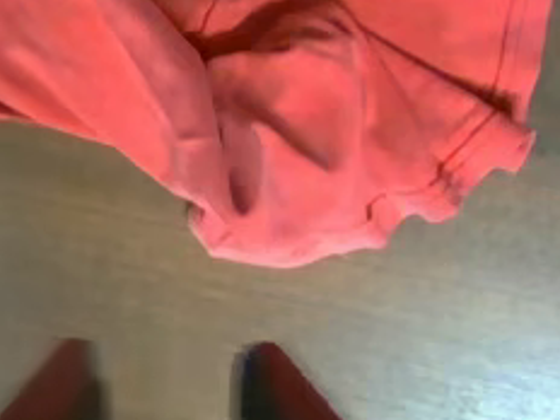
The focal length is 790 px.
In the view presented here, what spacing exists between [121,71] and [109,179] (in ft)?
0.24

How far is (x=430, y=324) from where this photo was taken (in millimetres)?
426

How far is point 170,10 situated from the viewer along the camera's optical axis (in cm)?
37.4

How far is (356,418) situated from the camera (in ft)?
1.44

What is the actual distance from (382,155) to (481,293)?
95mm

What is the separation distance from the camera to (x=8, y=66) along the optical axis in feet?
1.23

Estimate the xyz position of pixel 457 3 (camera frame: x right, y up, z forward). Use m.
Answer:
(0.086, 0.102, 0.393)

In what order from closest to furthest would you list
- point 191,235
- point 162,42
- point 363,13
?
point 162,42 → point 363,13 → point 191,235

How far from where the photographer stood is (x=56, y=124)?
381 mm

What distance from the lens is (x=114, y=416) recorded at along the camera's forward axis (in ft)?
1.45

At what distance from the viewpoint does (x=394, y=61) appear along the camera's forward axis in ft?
1.28

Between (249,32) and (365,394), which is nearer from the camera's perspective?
(249,32)

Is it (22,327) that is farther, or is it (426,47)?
(22,327)

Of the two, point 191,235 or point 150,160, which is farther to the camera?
point 191,235

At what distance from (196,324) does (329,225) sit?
98 millimetres

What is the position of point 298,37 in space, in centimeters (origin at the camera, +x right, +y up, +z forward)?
(0.8, 8.1, 36.5)

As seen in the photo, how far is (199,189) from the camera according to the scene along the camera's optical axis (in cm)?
36.7

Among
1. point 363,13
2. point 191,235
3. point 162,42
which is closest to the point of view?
point 162,42

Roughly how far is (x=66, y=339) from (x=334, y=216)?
0.552 ft

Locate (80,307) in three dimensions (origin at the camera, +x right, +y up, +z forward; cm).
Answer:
(-11.1, -5.4, 43.0)

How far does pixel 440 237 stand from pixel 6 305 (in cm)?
23.9

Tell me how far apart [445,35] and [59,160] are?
210mm

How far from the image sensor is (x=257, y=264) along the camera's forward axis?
422 millimetres
